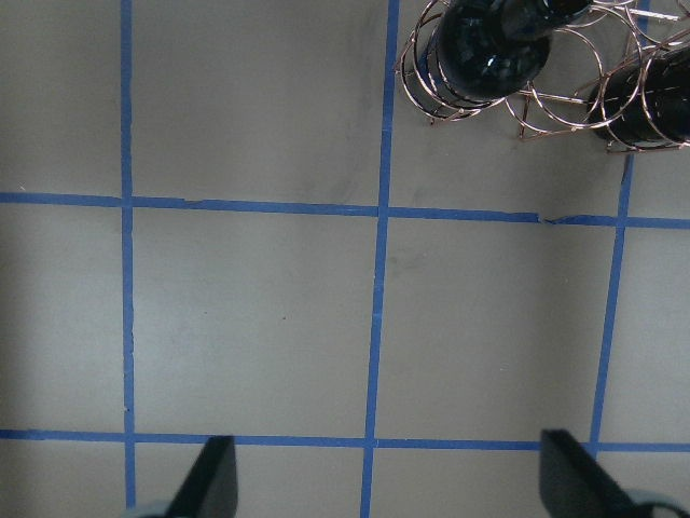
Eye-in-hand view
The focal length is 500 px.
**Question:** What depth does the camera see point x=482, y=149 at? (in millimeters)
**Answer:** 477 mm

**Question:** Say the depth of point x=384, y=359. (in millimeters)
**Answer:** 503 mm

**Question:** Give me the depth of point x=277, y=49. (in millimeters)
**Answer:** 456 mm

